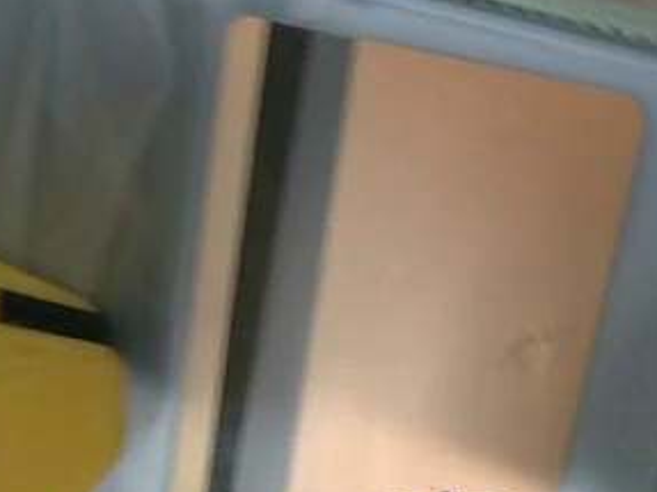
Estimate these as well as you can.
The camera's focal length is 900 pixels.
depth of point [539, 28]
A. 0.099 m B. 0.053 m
A
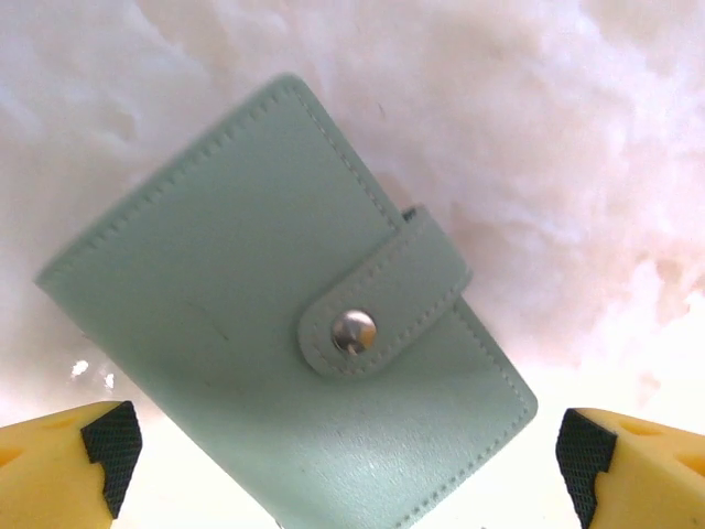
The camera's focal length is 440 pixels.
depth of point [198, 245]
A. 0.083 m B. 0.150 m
A
